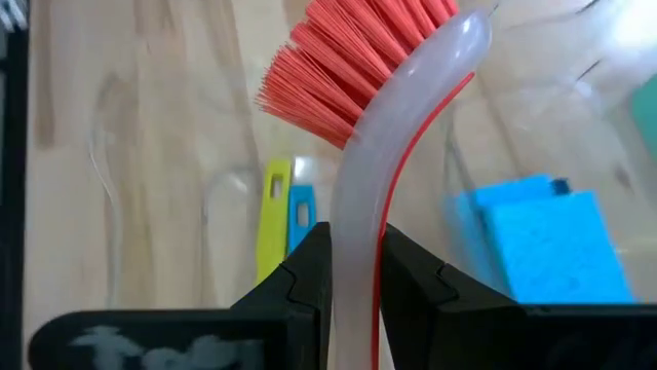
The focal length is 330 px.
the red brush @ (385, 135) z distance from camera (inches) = 4
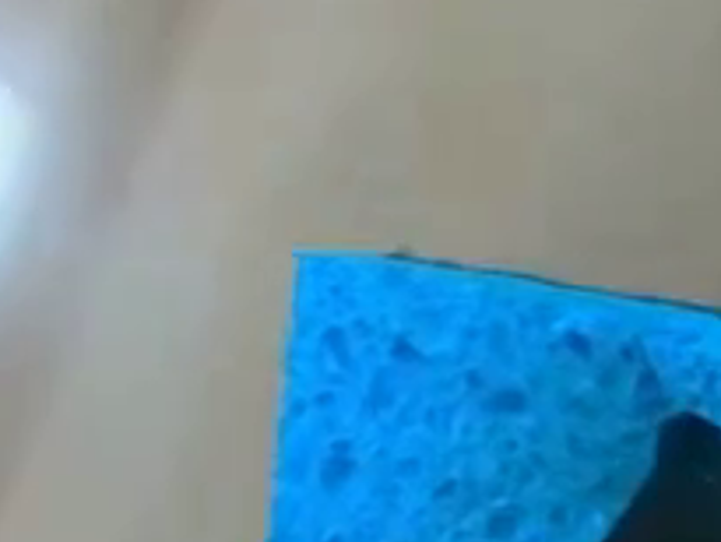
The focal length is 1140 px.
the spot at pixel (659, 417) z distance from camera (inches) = 4
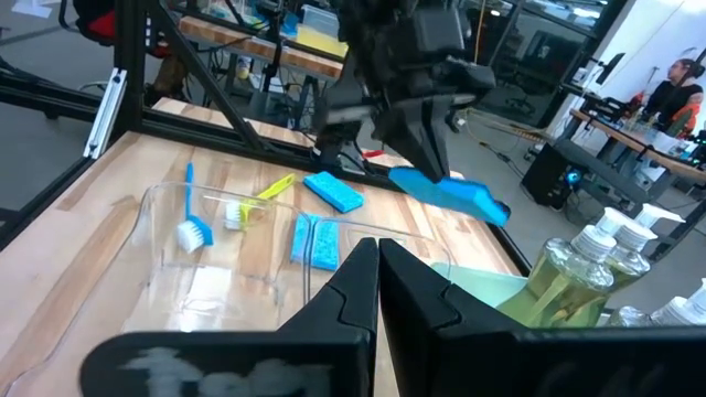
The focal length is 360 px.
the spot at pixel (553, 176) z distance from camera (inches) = 140
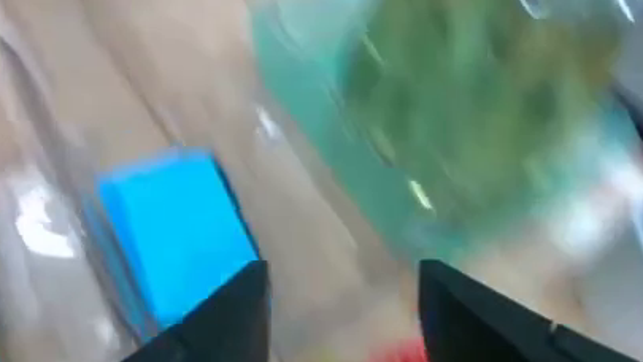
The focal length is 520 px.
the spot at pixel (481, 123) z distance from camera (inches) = 13
